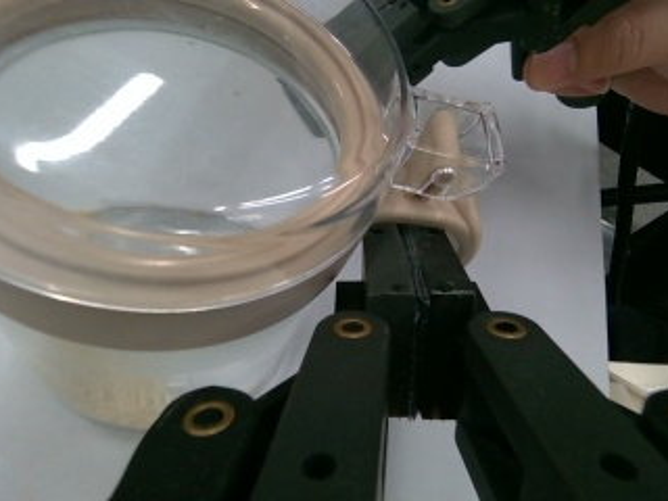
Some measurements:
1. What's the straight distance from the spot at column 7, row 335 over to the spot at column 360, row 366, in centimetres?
11.5 cm
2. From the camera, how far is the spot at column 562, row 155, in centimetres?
26.6 cm
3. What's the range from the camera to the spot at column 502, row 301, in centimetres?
19.7 cm
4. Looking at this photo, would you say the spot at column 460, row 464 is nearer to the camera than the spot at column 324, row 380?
no
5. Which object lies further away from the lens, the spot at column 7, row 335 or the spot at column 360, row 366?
the spot at column 7, row 335
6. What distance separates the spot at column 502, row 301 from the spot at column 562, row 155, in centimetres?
12.4 cm
